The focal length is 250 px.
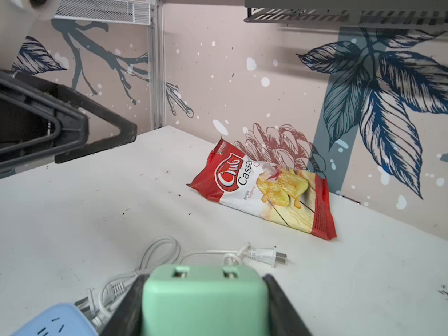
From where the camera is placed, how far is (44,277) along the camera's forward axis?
0.34 m

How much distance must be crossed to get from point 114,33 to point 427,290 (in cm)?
87.5

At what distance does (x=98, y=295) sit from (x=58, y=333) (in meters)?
0.06

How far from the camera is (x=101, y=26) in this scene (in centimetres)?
64.3

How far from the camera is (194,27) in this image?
0.71 m

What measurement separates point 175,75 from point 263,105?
342 millimetres

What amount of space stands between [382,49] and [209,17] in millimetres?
435

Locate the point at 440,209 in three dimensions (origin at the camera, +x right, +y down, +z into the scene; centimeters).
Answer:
(42.1, 7.3, 52.4)

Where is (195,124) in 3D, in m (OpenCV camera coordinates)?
(-0.101, -0.140, 0.826)

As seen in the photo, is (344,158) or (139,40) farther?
(139,40)

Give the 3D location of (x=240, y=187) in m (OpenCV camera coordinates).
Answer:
(0.033, 0.035, 0.522)

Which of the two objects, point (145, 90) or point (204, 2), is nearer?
point (204, 2)

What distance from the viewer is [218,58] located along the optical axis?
27.47 inches

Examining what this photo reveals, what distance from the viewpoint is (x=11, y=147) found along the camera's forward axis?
0.11m

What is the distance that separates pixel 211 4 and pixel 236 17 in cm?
9.1

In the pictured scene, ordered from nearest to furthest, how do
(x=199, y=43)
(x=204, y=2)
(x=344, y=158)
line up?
(x=344, y=158), (x=204, y=2), (x=199, y=43)

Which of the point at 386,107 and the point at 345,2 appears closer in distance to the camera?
the point at 345,2

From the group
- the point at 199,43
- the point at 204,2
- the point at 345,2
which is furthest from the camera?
the point at 199,43

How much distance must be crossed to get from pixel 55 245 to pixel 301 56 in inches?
24.09

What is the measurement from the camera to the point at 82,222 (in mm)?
434

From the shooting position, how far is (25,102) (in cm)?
11.4

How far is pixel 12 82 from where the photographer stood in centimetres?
10.9

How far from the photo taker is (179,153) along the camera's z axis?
696 millimetres
